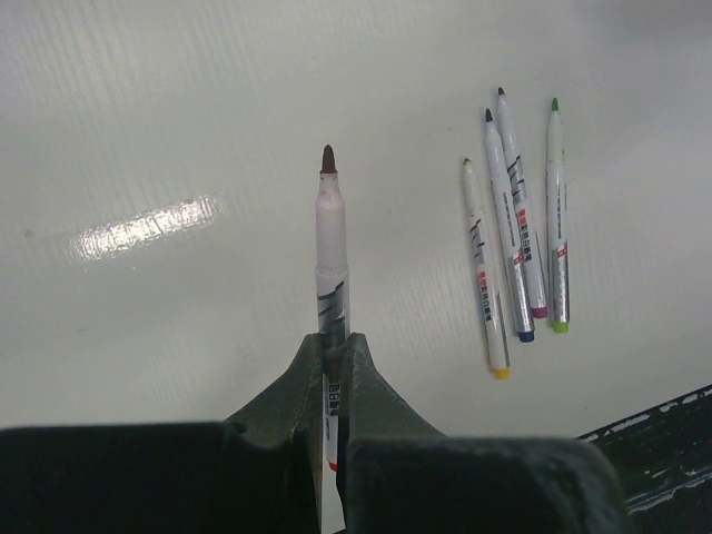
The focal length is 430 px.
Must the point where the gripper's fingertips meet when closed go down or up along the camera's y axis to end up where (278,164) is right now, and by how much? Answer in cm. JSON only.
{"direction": "up", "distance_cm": 7.9}

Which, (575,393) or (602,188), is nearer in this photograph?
(602,188)

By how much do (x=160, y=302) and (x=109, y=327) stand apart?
2.8cm

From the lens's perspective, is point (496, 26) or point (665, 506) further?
point (665, 506)

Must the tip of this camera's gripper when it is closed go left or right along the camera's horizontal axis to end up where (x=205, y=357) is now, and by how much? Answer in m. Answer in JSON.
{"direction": "left", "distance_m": 0.075}

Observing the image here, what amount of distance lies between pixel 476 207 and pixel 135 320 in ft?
0.621

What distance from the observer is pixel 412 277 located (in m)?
0.243

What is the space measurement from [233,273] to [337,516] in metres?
0.179

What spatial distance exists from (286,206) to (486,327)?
0.134 metres

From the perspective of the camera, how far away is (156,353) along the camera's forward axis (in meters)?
0.224

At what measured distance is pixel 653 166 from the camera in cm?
26.0

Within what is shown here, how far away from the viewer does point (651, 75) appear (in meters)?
0.249

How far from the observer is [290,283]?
9.08 inches

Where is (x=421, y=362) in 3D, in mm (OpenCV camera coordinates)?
(35, 53, 253)

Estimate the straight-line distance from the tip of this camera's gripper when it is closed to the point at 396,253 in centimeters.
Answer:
10.0

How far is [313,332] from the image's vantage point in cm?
23.7

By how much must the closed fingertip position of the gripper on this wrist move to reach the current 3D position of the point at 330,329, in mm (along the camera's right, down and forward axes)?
(-1, -7, -14)

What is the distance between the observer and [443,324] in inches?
9.88

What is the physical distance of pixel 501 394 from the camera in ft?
0.875

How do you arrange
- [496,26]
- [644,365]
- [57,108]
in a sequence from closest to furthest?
[57,108] < [496,26] < [644,365]

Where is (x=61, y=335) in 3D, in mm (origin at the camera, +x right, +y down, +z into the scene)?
(-150, 32, 214)

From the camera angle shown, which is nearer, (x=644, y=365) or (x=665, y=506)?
(x=644, y=365)

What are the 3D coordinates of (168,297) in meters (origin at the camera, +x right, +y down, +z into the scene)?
(-0.099, 0.014, 0.220)

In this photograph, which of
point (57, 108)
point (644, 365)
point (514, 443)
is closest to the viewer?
point (514, 443)

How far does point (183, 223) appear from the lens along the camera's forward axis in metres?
0.215

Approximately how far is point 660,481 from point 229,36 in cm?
39.1

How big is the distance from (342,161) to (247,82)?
59mm
